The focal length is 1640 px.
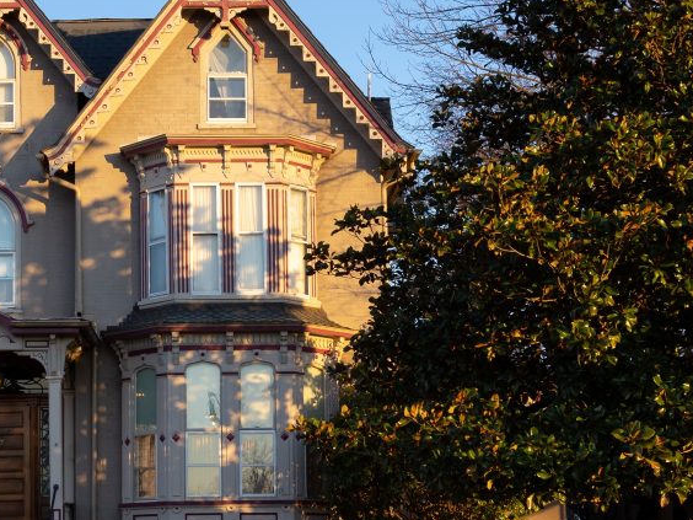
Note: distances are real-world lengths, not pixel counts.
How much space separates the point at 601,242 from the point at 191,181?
1208cm

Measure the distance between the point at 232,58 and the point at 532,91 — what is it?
761cm

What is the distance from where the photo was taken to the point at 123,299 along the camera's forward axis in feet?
94.2

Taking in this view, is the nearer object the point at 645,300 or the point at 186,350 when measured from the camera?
the point at 645,300

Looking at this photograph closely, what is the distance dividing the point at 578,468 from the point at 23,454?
557 inches

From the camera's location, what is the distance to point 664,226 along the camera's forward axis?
17.4 m

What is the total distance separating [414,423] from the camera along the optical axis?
18.5 metres

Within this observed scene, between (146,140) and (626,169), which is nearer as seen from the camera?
(626,169)

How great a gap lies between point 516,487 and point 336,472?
7022 millimetres

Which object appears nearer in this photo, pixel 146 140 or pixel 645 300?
pixel 645 300

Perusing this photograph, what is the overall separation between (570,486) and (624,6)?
19.0 feet

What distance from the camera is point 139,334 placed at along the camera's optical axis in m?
27.4

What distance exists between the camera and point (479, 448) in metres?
17.9

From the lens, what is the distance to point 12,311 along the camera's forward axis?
2882 centimetres

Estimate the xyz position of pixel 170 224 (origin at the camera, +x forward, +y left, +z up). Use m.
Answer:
(28.26, 3.05, 0.61)

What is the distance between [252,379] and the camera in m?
27.7

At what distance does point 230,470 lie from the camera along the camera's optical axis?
27.5 m

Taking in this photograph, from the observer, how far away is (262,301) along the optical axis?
2803 centimetres

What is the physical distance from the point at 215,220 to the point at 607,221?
1203cm

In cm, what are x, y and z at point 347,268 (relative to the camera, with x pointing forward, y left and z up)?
(2110, 0, -11)

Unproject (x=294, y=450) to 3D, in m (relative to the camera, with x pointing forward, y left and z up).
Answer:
(27.66, 0.89, -3.18)
